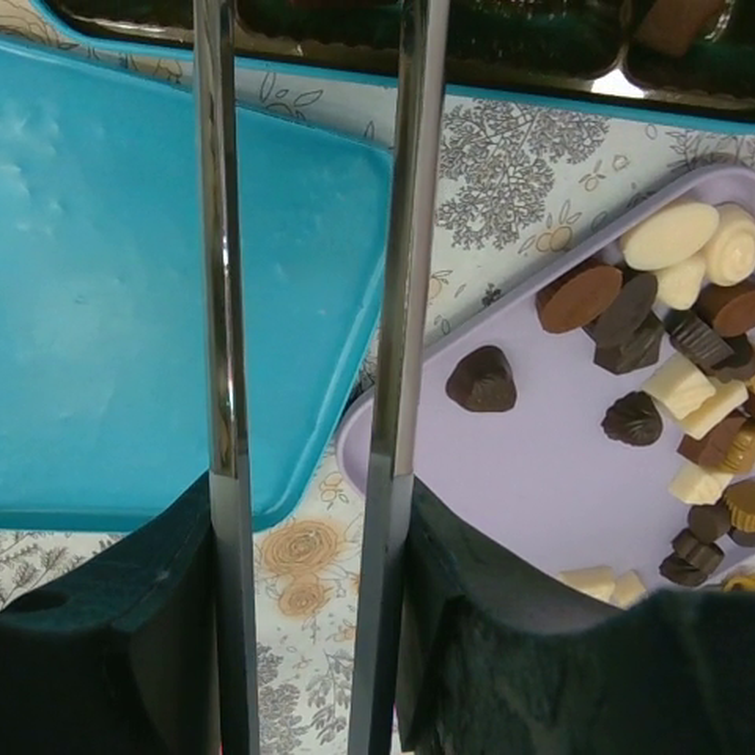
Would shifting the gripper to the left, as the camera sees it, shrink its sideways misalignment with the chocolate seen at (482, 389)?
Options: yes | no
no
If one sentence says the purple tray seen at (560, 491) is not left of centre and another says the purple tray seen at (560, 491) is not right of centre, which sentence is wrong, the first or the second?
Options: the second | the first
the second
